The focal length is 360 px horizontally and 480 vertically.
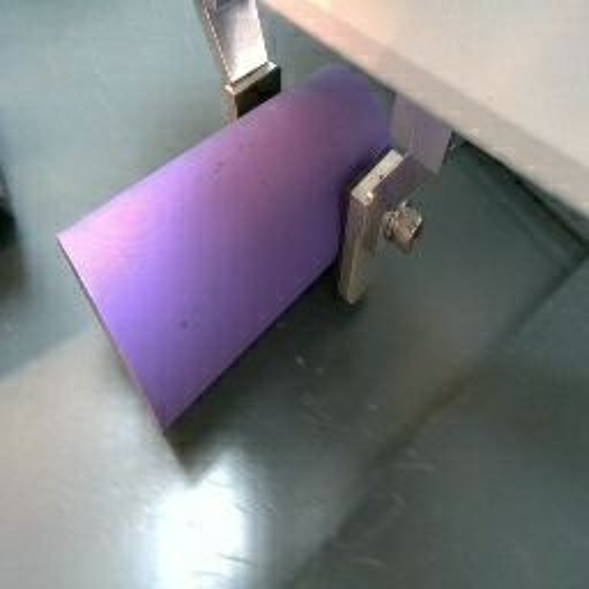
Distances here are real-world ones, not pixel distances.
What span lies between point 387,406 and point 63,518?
0.106 meters

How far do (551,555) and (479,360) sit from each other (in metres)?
0.071

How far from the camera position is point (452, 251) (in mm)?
161

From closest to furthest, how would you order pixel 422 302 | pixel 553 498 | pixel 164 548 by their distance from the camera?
pixel 553 498
pixel 164 548
pixel 422 302

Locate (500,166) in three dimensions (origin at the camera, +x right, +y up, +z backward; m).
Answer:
(0.113, 0.051, -0.190)

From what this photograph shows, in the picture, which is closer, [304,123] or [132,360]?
[132,360]

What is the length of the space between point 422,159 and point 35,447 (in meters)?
0.139

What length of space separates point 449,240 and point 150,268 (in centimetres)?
13.1

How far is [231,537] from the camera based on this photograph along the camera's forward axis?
106mm

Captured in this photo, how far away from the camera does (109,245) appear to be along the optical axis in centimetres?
9.5

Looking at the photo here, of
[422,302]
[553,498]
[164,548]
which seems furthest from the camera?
[422,302]

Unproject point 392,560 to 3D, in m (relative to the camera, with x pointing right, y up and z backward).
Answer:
(0.025, -0.048, -0.086)

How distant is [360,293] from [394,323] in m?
0.017

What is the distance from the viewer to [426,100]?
69mm

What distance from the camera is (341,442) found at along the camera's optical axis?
0.121 meters

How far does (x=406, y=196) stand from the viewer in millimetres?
119

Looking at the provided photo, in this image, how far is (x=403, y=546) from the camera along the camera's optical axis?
0.088m

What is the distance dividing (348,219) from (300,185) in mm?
18

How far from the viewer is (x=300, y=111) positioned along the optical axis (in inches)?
4.91

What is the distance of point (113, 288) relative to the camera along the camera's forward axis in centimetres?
9.2

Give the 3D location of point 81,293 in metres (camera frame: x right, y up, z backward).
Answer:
(-0.079, 0.000, -0.137)

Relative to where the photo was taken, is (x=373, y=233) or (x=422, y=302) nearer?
(x=373, y=233)

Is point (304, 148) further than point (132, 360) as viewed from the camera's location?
Yes
